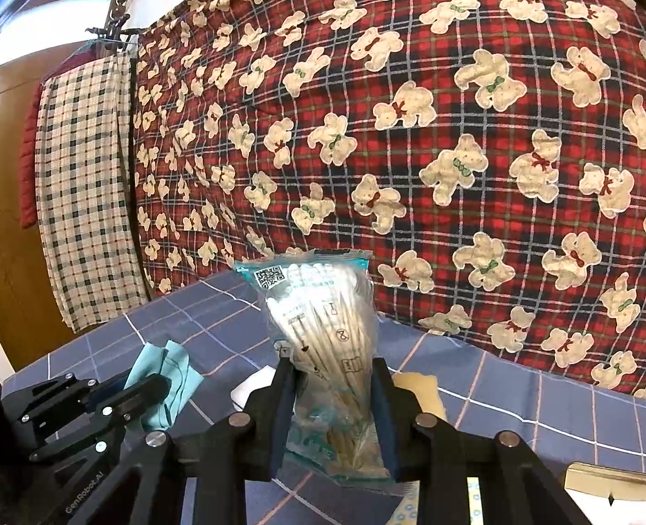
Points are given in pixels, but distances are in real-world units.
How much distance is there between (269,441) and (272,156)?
0.411 metres

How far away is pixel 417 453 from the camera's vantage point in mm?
62

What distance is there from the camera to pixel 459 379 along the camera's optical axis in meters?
0.280

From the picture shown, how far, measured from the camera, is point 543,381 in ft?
0.825

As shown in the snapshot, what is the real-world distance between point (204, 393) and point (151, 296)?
2.503ft

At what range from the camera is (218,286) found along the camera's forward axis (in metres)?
0.540

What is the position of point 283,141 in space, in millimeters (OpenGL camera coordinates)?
(-59, 181, -391)

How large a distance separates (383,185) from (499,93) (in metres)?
0.180

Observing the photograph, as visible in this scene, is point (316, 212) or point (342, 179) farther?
point (316, 212)

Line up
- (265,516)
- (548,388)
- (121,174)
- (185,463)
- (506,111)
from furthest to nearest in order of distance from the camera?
(121,174)
(548,388)
(506,111)
(265,516)
(185,463)

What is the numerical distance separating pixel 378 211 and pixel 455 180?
0.107 m

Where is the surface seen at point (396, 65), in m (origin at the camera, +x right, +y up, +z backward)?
(0.082, 0.232, -0.261)

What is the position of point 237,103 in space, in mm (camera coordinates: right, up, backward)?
(-148, 282, -421)

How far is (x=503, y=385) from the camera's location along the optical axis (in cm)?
26.1

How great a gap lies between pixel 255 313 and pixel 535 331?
41.1 cm

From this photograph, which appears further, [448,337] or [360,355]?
[448,337]

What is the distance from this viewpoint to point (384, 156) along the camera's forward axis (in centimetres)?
31.2

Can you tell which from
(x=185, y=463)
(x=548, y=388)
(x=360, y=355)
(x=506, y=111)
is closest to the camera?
(x=185, y=463)

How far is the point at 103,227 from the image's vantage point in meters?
0.742

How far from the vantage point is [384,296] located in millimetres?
391

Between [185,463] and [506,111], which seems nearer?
[185,463]

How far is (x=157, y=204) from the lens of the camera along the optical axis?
29.74 inches

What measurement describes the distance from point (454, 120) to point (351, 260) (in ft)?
0.749
